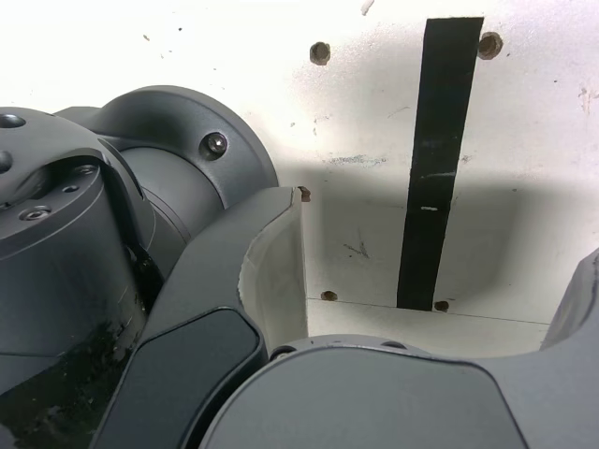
1. Is the camera more than 30 centimeters away from the strip at 432,168?
(1) No
(2) Yes
1
2. how far away is the surface at 168,351 from the camera in this shot
(1) 6.8 centimeters
(2) 14.6 centimeters
1
3. Tell me the distance between the camera and the surface at 203,108.
(1) 24.7 centimeters
(2) 16.0 centimeters
2
4. Could you tell me how far apart the surface at 416,327 and the strip at 432,168 really are?
(1) 10.5 centimeters
(2) 19.2 centimeters
(3) 35.0 centimeters
1
